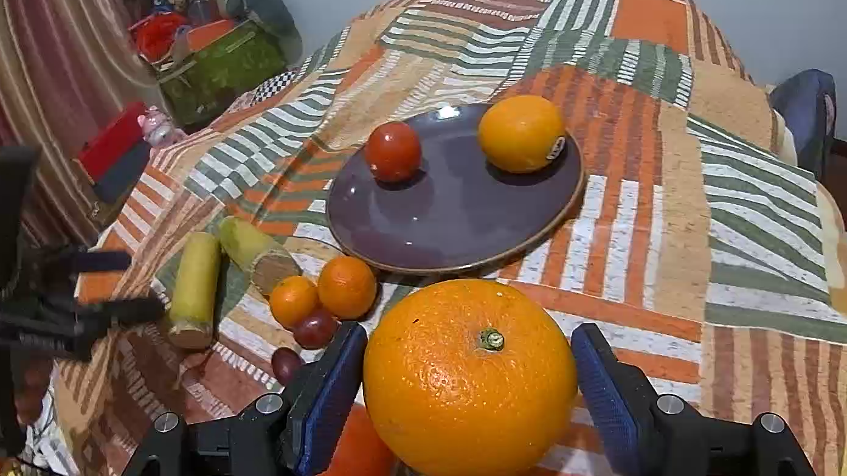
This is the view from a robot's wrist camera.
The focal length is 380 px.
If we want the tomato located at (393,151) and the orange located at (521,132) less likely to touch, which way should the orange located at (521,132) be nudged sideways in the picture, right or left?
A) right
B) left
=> A
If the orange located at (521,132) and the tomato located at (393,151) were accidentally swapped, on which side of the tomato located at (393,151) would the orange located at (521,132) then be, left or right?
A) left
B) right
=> A
